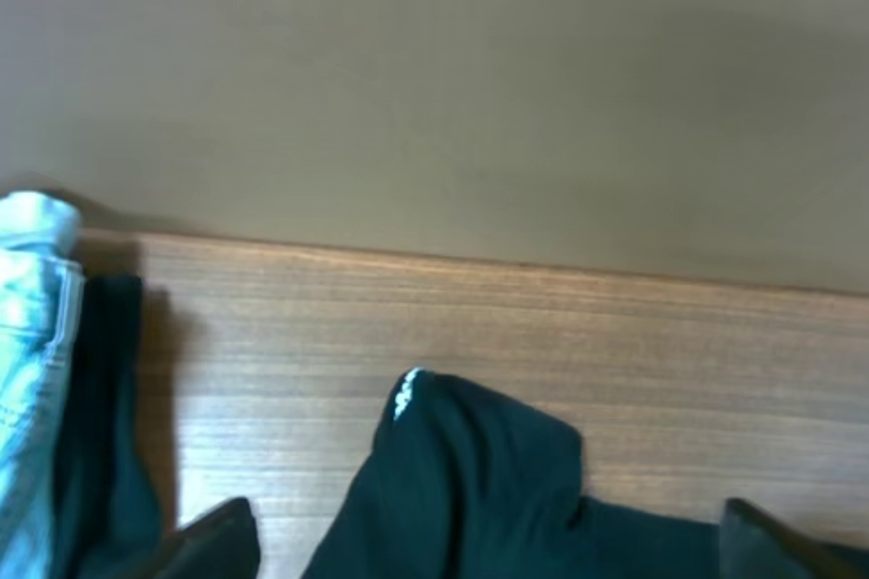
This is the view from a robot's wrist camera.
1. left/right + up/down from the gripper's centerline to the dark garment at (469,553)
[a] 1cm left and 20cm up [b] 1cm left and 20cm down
b
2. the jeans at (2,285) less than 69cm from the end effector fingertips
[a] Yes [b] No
a
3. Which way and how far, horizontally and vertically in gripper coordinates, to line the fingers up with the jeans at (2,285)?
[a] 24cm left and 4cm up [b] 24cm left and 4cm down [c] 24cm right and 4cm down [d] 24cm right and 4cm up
b
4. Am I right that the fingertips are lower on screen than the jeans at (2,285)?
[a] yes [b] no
a
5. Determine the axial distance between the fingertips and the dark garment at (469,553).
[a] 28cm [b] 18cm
b
